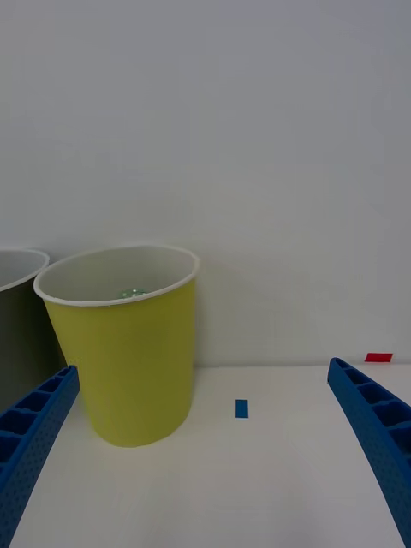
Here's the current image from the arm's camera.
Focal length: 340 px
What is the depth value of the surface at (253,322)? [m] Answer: 0.571 metres
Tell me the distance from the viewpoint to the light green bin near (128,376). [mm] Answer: 395 millimetres
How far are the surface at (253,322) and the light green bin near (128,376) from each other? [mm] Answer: 250 millimetres
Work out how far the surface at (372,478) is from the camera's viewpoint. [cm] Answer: 39.2 centimetres
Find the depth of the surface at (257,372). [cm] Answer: 58.3 centimetres
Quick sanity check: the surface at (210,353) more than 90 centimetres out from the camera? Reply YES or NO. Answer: NO
